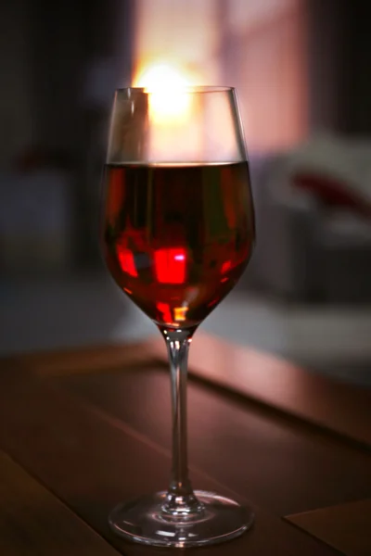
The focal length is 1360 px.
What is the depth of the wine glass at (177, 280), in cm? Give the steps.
Opposite edges: (177, 89), (177, 547)
Real span ~ 22.8 cm
Span in pixels = 547 - 89 = 458 px
Distance = focal length * real span / span in pixels = 1360 * 22.8 / 458 = 67.7 cm
